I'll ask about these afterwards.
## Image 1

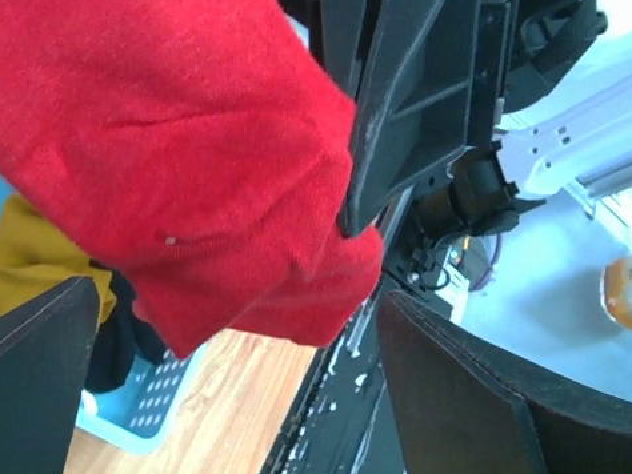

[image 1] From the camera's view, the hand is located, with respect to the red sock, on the right.
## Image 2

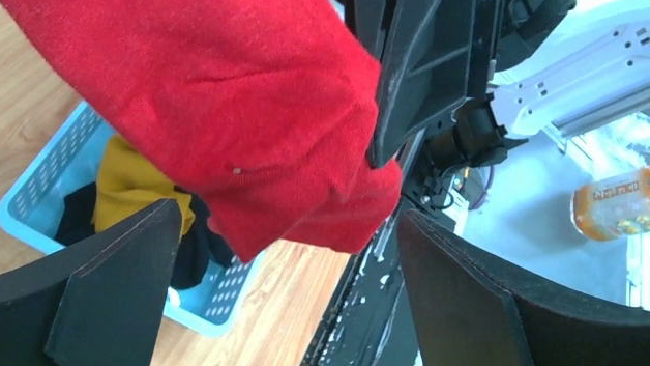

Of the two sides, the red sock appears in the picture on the left.
